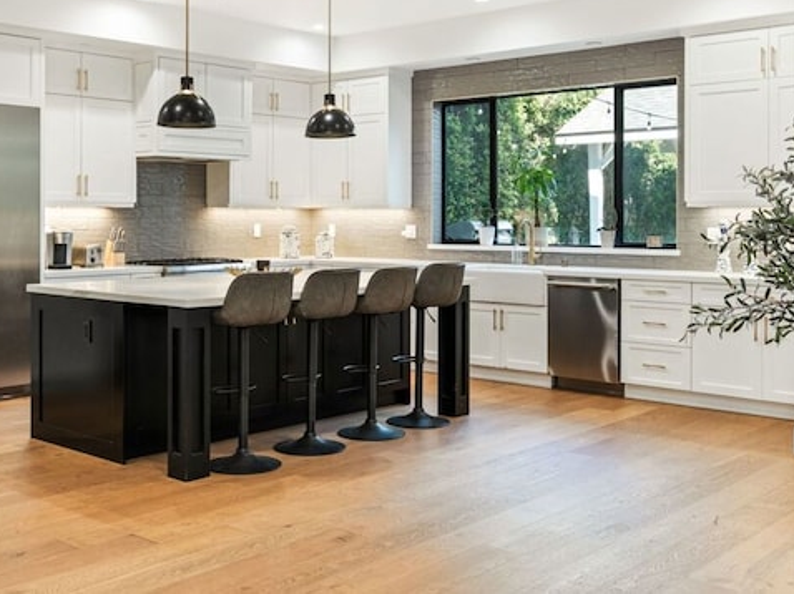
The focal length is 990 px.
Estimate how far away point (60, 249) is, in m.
7.14
